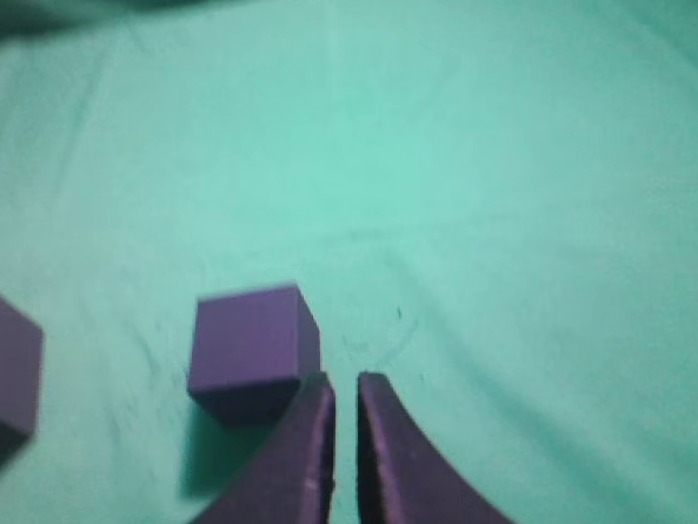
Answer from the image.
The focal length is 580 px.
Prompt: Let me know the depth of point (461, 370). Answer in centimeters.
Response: 33.4 centimeters.

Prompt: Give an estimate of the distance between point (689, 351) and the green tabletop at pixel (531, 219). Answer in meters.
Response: 0.127 meters.

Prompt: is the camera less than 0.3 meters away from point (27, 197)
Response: No.

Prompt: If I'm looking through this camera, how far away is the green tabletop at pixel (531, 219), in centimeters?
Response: 40.2 centimeters.

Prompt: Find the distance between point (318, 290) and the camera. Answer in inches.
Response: 15.2 inches.

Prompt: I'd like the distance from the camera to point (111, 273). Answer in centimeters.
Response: 43.9 centimeters.

